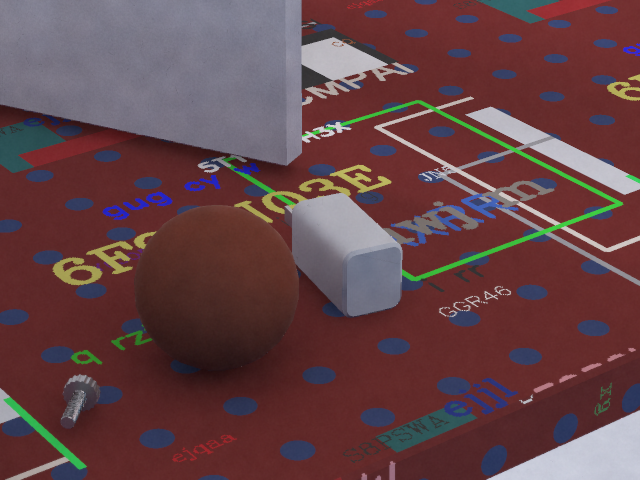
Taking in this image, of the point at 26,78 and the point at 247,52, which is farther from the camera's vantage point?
the point at 26,78

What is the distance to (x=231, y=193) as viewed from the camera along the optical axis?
776 millimetres

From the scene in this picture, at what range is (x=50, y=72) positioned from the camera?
82.2cm

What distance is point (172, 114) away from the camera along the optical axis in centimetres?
80.2

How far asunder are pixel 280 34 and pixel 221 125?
0.177 feet

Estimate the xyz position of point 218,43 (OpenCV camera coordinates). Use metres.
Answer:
(-0.042, -0.081, 0.776)

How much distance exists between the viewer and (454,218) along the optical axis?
756mm

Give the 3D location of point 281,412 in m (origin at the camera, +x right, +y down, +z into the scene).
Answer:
(-0.013, 0.058, 0.629)

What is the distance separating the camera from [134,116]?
31.95 inches

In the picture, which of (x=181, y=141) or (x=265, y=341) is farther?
(x=181, y=141)

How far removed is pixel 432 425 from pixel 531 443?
43 millimetres

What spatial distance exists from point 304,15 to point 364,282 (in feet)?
1.01

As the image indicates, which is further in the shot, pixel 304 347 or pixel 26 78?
pixel 26 78

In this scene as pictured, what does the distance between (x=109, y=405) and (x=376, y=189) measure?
7.49 inches

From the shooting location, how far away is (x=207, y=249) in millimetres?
622

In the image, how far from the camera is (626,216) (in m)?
0.76

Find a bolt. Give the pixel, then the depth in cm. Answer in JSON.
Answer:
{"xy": [78, 398], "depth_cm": 62.2}

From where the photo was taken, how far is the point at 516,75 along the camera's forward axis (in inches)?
34.95
